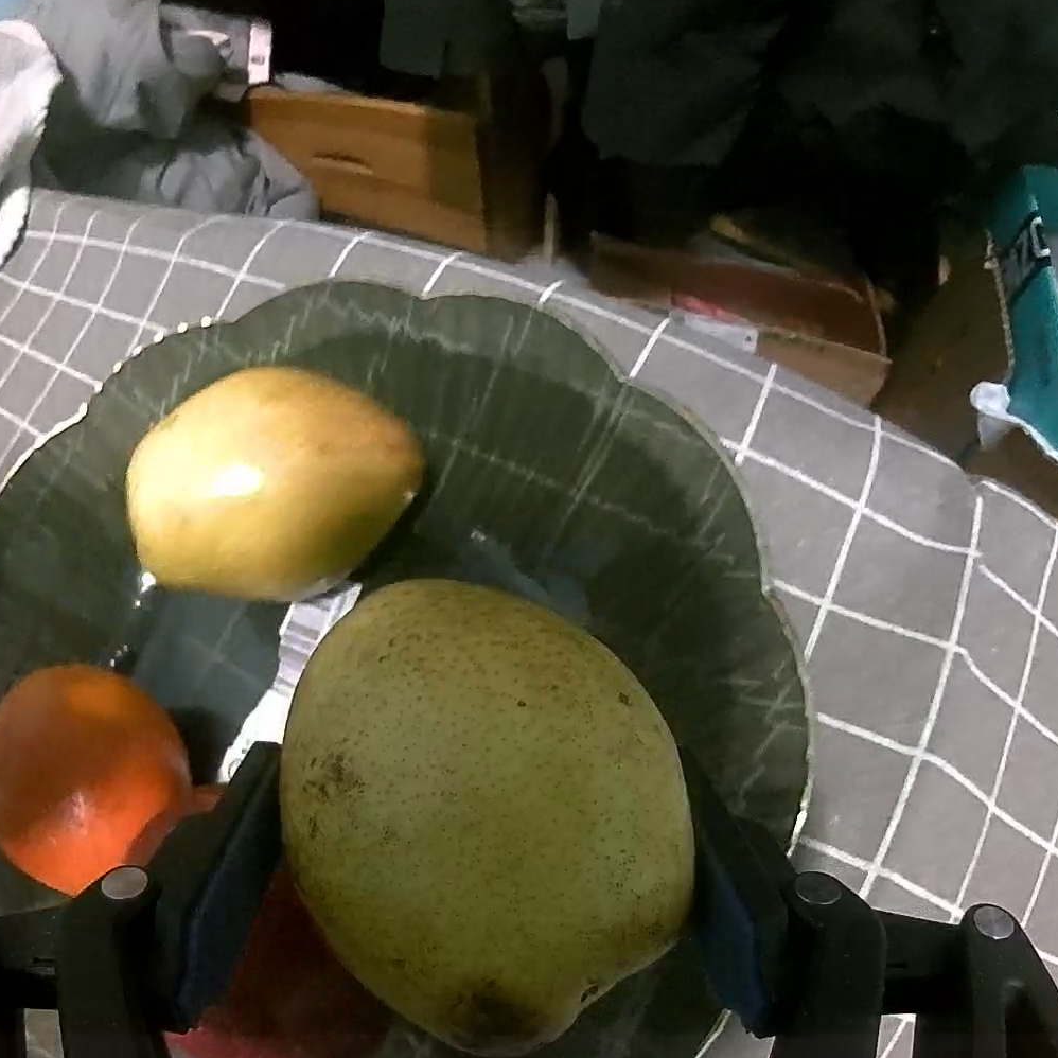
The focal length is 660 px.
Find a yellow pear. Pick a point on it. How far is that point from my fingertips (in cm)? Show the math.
Where the fingertips would meet: pixel (474, 773), depth ≈ 12.9 cm
Yellow pear: pixel (269, 485), depth ≈ 15.0 cm
Ahead = object depth - fingertip depth = 15.0 - 12.9 = 2.1 cm
Right of the fingertips ≈ -4.9 cm
Down from the fingertips ≈ -6.2 cm
Distance = √(ahead² + right² + down²) = √(2.1² + (-4.9)² + (-6.2)²) = 8.2 cm
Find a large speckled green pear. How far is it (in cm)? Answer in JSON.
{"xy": [487, 808], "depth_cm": 7.7}
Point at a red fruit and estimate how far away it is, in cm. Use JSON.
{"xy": [275, 1025], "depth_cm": 10.9}
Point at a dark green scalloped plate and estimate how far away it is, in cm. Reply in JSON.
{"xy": [603, 416], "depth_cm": 16.3}
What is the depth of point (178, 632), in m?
0.202
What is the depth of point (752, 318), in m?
0.549
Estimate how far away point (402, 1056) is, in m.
0.146
